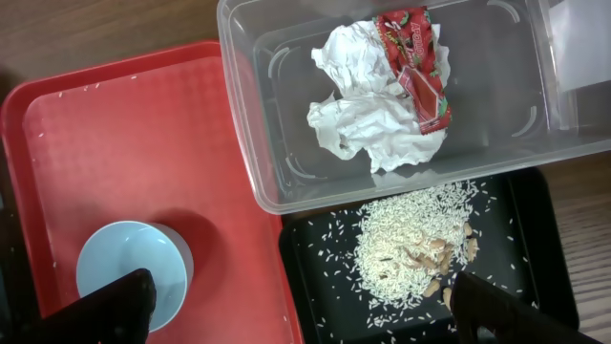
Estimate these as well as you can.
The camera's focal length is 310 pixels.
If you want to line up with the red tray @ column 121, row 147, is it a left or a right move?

Left.

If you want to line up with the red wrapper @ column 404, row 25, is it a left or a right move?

Right.

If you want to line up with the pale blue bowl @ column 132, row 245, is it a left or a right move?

Left.

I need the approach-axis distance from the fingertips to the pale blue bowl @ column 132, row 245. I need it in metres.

~0.219 metres.

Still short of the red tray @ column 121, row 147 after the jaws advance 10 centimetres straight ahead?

Yes.

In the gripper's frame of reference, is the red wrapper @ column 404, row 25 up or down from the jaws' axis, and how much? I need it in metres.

0.076 metres up.

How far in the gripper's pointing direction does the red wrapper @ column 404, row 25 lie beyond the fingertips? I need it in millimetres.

~276 millimetres.

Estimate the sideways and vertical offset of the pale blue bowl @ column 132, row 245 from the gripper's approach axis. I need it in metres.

0.201 metres to the left, 0.157 metres down.

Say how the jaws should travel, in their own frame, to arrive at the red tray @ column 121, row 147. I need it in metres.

0.213 metres to the left, 0.053 metres down, 0.265 metres forward.

